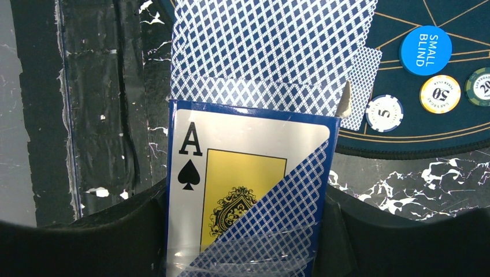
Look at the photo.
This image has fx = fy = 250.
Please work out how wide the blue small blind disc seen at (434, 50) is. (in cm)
approx. 5.2 centimetres

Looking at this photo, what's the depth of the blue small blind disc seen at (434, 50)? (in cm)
approx. 25.4 centimetres

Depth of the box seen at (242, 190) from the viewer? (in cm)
approx. 9.8 centimetres

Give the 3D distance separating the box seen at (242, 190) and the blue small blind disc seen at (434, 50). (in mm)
approx. 275 millimetres

